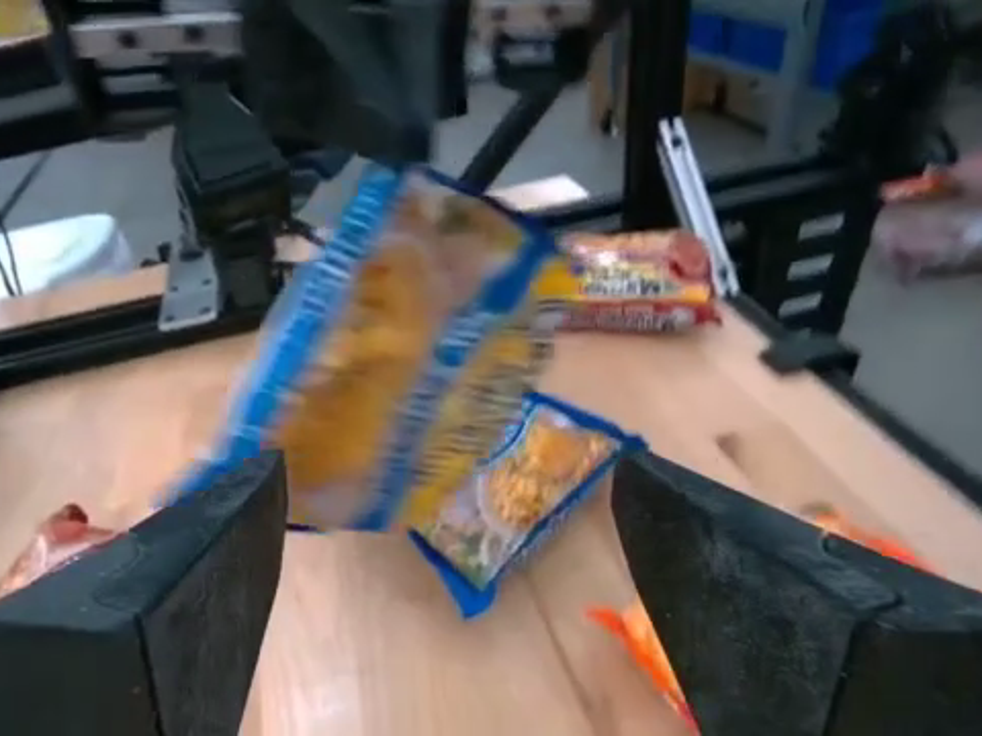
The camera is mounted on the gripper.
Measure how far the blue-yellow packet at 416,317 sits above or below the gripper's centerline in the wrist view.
Up by 1.4 centimeters.
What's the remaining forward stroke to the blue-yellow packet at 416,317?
Approx. 5.6 centimeters.
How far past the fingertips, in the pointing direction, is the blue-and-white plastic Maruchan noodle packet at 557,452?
Approx. 22.3 centimeters.
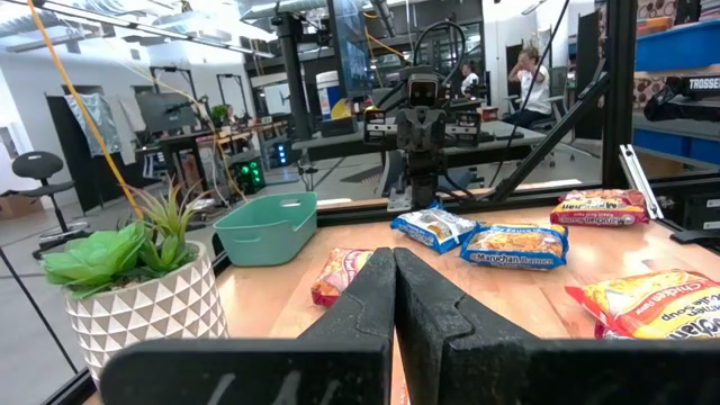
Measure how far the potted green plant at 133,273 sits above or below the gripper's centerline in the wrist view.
Down by 11.5 centimeters.
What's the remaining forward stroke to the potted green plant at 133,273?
Approx. 19.1 centimeters.
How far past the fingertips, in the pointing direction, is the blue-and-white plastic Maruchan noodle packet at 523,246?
Approx. 33.5 centimeters.
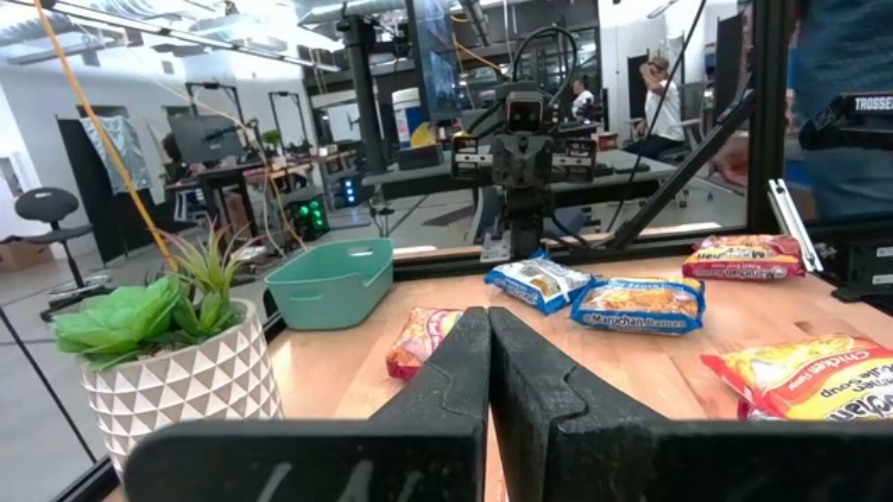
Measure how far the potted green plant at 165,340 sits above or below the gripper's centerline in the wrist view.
Down by 11.6 centimeters.
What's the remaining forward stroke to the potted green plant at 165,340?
Approx. 19.1 centimeters.
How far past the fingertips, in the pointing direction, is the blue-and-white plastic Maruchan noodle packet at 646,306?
Approx. 33.6 centimeters.
